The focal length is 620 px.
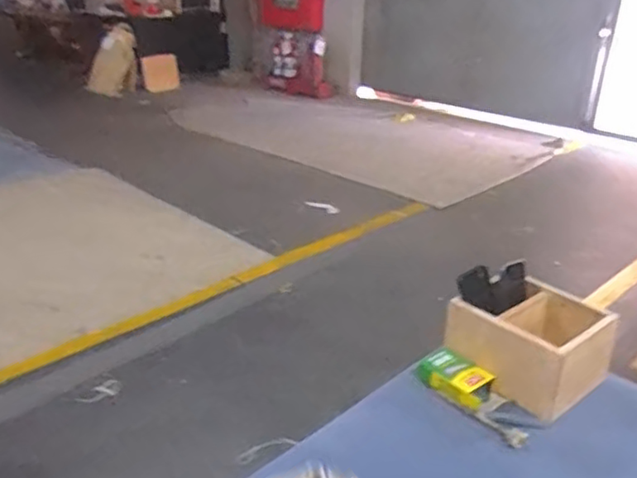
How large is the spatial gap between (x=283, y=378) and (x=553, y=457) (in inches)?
57.87

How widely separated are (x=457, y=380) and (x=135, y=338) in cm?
171.8

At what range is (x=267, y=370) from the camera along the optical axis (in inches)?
89.90

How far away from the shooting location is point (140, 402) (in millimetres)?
2193

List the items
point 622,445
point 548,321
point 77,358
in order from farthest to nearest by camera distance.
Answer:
point 77,358, point 548,321, point 622,445

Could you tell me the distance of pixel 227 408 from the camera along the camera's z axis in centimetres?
224.1

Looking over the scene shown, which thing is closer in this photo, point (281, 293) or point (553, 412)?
point (553, 412)

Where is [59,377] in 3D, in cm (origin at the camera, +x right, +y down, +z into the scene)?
(-95.5, 51.0, 227.0)

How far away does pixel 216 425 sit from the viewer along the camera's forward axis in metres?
2.219

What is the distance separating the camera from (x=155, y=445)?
7.056 feet

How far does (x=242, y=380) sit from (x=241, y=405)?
0.092 metres

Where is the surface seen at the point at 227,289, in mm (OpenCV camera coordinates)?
(-434, 237, 2923)

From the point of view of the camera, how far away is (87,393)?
2217 millimetres

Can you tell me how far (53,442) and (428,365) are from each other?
5.105 feet

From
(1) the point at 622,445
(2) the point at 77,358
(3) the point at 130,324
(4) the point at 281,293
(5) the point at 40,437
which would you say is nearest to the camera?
(1) the point at 622,445

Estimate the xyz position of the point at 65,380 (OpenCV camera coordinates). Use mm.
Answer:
(-924, 519, 2254)

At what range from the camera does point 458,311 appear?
41.88 inches

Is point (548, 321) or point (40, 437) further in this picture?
point (40, 437)

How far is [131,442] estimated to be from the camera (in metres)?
2.136

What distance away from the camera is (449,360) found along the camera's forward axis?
1.077 meters

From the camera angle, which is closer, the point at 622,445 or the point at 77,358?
the point at 622,445

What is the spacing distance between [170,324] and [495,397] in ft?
6.191

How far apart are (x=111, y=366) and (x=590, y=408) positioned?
1.815m
